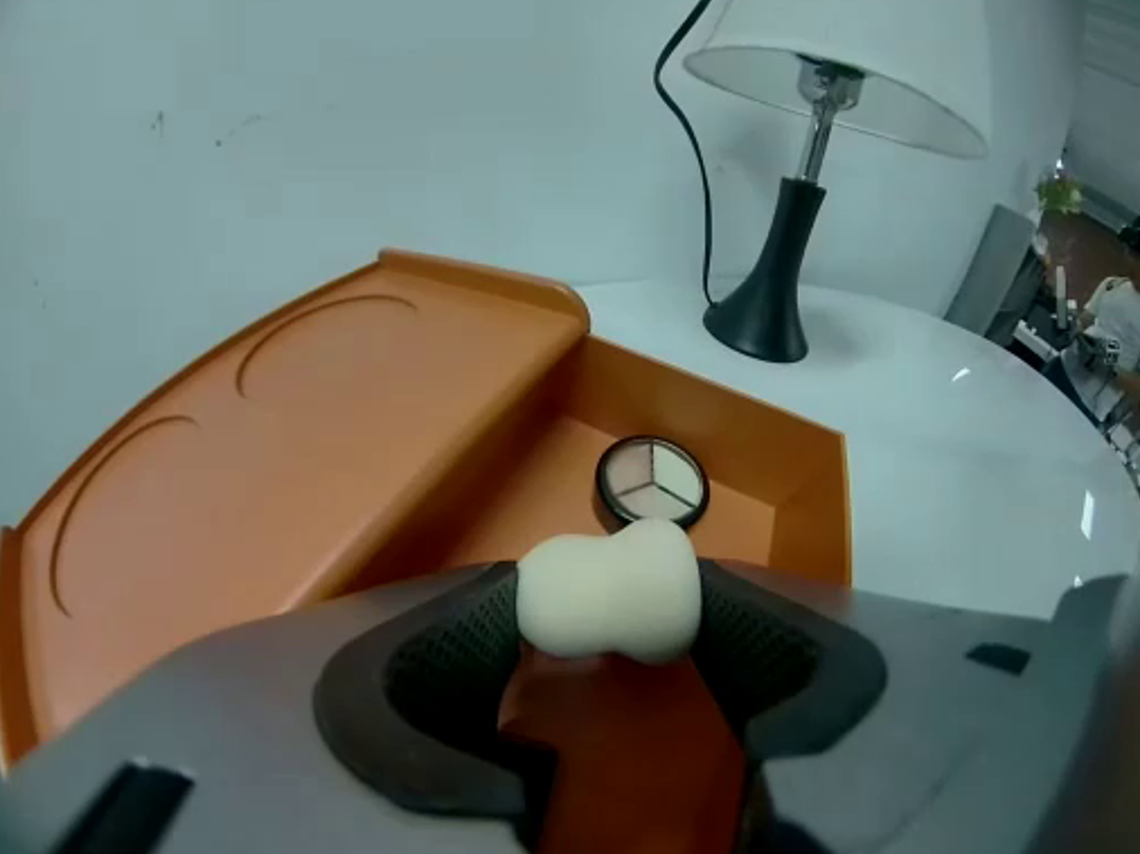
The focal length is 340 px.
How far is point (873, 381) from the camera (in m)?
0.26
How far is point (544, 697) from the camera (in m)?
0.09
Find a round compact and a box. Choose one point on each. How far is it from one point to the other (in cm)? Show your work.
Round compact: at (654, 481), depth ≈ 14.5 cm
Box: at (787, 465), depth ≈ 13.9 cm
Offset in the image plane ≈ 6.0 cm
Depth offset = 14.5 - 13.9 = 0.6 cm
Distance = sqrt(offset in the image plane^2 + depth offset^2) = sqrt(6.0^2 + 0.6^2) = 6.0 cm
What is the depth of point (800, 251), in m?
0.24
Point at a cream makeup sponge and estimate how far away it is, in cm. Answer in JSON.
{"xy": [607, 595], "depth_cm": 7.9}
